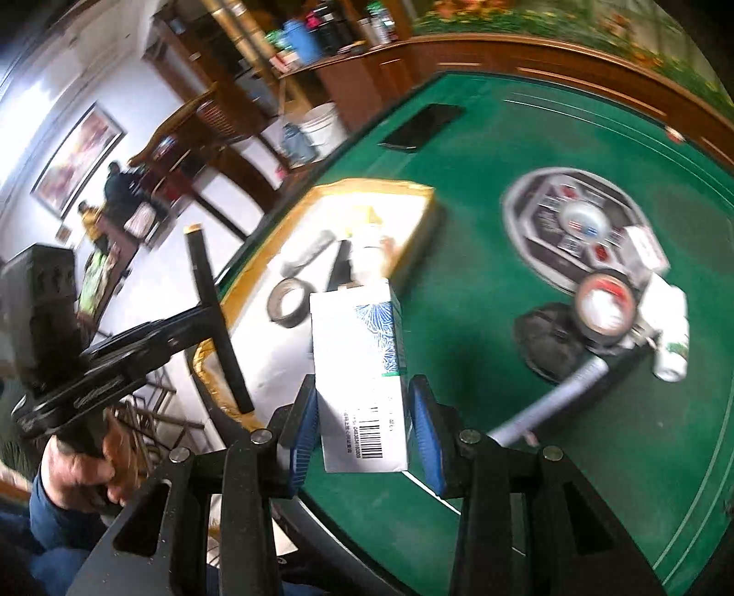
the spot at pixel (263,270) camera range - 13.7 in
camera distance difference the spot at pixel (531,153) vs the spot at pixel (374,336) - 7.2 in
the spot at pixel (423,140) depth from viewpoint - 14.5 in
